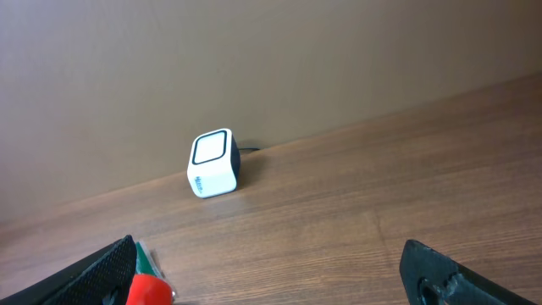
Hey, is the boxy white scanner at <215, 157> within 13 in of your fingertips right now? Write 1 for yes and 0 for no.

0

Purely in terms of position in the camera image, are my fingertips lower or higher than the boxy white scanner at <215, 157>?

lower

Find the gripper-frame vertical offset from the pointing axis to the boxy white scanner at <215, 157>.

down: 6.0 in

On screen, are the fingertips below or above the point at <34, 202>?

below

